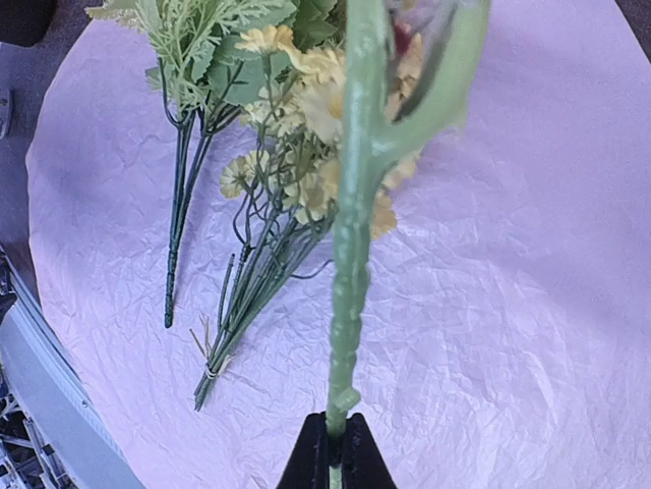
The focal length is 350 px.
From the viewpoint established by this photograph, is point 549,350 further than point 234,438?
No

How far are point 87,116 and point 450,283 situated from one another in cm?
31.9

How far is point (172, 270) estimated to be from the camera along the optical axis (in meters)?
0.218

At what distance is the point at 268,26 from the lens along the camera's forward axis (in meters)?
0.114

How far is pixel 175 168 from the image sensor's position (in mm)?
207

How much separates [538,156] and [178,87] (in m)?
0.170

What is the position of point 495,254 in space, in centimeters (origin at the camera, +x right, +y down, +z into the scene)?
(7.4, 0.5, 14.2)

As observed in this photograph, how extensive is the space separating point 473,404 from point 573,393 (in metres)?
0.051

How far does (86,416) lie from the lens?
1.174ft

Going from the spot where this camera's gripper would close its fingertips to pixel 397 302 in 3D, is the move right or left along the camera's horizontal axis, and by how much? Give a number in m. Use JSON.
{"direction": "right", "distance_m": 0.030}

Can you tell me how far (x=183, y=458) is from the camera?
0.264 meters

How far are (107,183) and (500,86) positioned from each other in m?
0.285

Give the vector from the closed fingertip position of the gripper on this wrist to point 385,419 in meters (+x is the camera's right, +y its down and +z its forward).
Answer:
(0.028, 0.041, 0.076)

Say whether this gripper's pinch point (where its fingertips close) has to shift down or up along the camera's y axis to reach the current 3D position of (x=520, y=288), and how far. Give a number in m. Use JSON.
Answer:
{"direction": "up", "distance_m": 0.034}

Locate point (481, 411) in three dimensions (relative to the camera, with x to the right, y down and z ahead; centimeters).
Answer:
(7.5, 8.4, 14.6)

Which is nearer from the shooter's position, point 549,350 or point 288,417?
point 549,350

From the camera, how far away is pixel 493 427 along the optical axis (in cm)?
14.3

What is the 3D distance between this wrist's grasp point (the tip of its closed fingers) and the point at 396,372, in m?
0.080

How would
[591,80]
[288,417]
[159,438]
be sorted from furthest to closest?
[159,438]
[288,417]
[591,80]

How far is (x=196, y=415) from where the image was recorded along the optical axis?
238 mm

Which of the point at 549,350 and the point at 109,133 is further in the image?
the point at 109,133

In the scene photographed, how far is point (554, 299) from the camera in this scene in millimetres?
131

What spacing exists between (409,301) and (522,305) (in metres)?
0.054

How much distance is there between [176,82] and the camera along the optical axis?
0.470 ft

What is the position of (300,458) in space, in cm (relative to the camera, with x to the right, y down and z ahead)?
(-0.7, 4.9, 6.7)

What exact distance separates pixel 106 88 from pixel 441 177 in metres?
0.276

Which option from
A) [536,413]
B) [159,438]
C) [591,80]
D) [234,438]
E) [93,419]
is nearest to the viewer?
[591,80]
